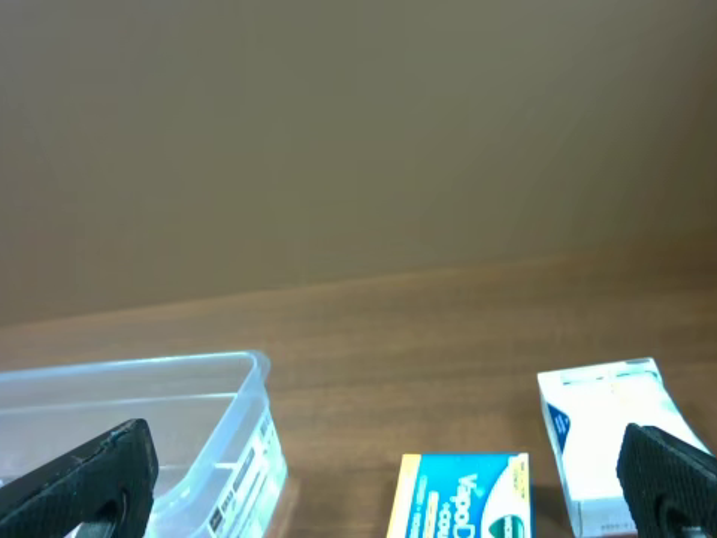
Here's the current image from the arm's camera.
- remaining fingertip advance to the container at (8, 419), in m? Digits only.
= 0.226
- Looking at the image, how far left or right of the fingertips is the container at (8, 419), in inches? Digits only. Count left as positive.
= 12.5
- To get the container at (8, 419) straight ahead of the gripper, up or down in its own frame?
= down
